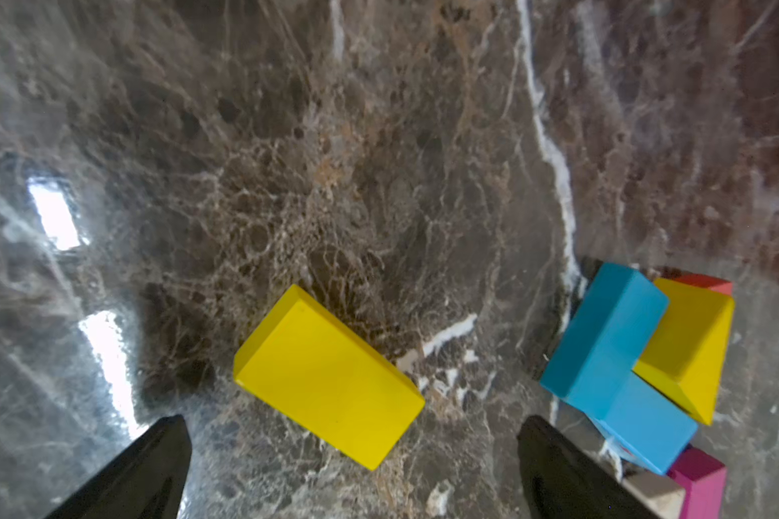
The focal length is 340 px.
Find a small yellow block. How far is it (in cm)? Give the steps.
Pixel: (304, 364)
Endpoints: (297, 421), (362, 340)
Span in pixels = sqrt((362 - 297)^2 + (421 - 340)^2) = 104 px
Actual span: about 3.1 cm
Depth = focal length * actual span / span in pixels = 340 * 3.1 / 104 = 10.1 cm
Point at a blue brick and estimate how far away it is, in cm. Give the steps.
Pixel: (608, 333)
Endpoints: (568, 403), (641, 274)
Span in pixels = sqrt((641 - 568)^2 + (403 - 274)^2) = 148 px
Actual span: about 5.9 cm
Depth = focal length * actual span / span in pixels = 340 * 5.9 / 148 = 13.6 cm
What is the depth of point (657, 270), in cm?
16.6
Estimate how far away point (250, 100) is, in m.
0.10
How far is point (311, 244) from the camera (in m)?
0.11
